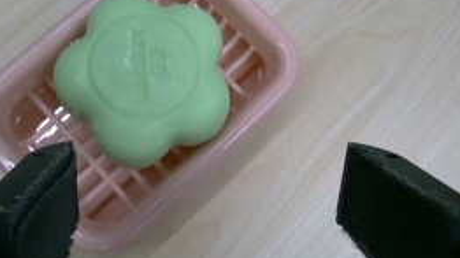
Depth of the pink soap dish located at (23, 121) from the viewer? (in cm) ~16.3 centimeters
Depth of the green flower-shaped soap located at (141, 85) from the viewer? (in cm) ~13.2 centimeters
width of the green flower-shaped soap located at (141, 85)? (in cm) ~5.9 centimeters
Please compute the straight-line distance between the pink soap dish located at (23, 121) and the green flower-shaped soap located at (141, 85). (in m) ~0.063 meters
